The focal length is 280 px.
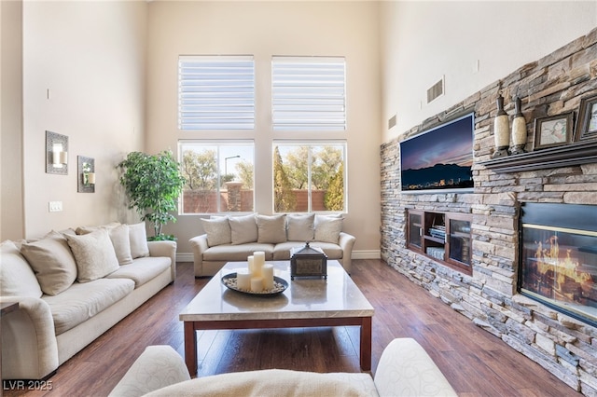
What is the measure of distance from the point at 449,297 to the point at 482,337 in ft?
2.34

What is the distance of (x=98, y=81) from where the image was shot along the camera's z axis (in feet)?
13.0

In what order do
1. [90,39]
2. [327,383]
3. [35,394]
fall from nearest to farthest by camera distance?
[327,383]
[35,394]
[90,39]

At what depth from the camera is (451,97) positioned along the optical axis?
3.18 m

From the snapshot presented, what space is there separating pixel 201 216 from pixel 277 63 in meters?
3.32

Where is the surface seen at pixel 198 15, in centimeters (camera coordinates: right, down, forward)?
(-191, -349, 527)

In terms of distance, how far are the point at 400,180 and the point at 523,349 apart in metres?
2.67

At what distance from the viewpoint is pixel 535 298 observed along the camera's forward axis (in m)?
2.13

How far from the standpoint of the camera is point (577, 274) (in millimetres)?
1869

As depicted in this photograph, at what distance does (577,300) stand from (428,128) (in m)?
2.38

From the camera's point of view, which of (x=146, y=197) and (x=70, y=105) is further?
(x=146, y=197)

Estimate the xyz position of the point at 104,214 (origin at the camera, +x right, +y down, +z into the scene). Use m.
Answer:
(-2.86, 0.24, 4.08)

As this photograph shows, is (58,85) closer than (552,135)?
No

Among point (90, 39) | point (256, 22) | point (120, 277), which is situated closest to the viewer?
point (120, 277)

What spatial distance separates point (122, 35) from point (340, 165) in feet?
14.2

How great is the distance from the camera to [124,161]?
4.39 meters

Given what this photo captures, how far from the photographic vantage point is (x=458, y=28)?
304 cm

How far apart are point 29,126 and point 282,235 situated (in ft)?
11.1

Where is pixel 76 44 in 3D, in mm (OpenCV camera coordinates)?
(-2808, -1949, 3492)

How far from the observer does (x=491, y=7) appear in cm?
256

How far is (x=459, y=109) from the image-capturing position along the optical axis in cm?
302

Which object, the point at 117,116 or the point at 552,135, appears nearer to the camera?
the point at 552,135

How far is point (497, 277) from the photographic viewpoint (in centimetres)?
246
